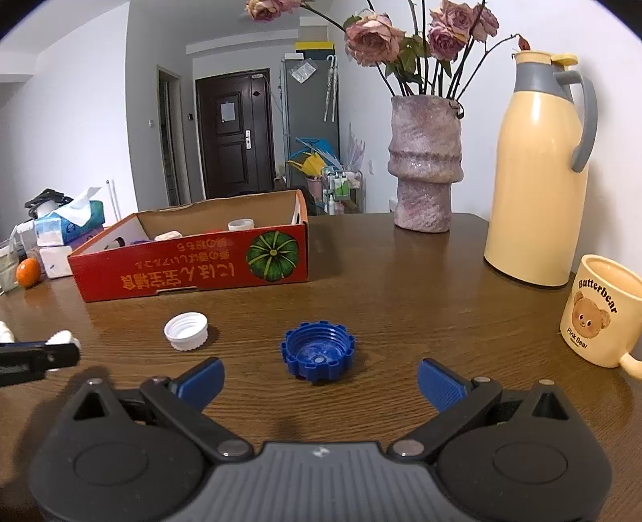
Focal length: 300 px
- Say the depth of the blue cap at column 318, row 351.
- Its depth is about 23.0 centimetres.
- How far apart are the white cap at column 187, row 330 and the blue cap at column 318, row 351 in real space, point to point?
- Approximately 12.1 centimetres.
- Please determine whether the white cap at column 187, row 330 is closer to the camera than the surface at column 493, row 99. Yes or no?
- yes
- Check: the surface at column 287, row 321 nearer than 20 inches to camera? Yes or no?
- yes
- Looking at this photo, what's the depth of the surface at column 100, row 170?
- 210.4 centimetres, roughly.
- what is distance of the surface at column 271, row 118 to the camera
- I'd estimate 408.8 centimetres.
